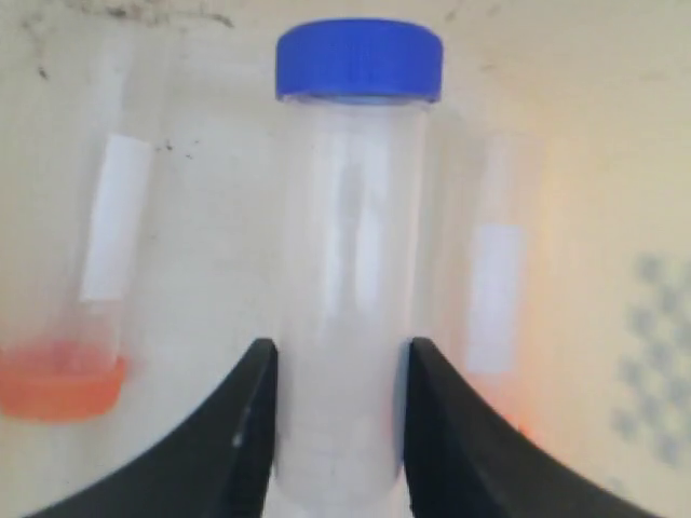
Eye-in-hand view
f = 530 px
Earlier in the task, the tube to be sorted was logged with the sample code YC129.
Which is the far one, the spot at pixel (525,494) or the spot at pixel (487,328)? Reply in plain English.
That would be the spot at pixel (487,328).
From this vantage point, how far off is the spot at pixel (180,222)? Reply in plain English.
Its depth is about 159 millimetres.
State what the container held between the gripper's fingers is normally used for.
It is normally used to hold and store small samples or liquids, as in a laboratory.
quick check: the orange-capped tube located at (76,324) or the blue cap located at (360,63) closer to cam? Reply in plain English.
The blue cap is nearer.
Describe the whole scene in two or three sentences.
A black two-fingered gripper holds a clear tube with a blue cap in the middle of the view. Behind it, blurred tubes with white labels and orange-red ends lie on a pale surface. There are dark specks at the upper left and a pattern of grey marks at the right.
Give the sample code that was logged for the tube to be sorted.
The logged sample code was YC129.
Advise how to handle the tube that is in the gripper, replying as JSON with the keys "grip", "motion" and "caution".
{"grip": "hold the sides of the tube body firmly but gently", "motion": "lift and move it slowly, keeping it steady", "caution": "avoid squeezing hard enough to crack or deform the clear wall"}
